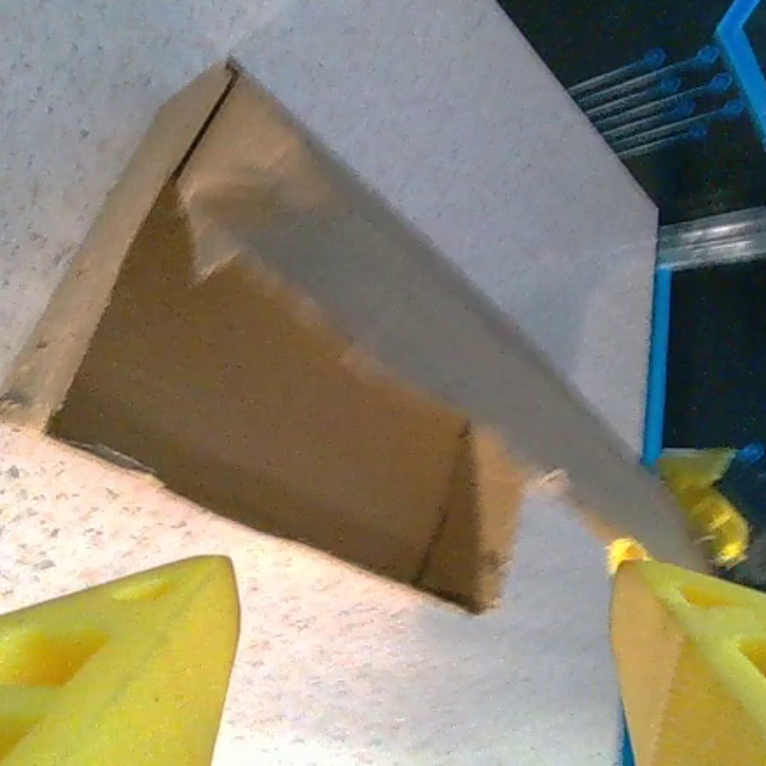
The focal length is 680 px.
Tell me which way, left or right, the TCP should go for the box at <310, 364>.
left
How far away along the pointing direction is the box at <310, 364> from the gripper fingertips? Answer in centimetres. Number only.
26.2
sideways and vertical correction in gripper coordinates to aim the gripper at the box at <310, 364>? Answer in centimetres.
6.3 left / 10.7 down
